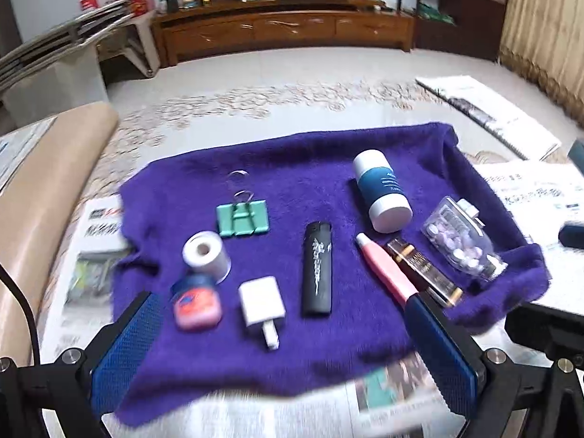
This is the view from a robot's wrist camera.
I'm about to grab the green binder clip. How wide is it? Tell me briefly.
I'd say 43mm.
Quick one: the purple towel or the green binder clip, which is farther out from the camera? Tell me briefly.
Looks like the purple towel.
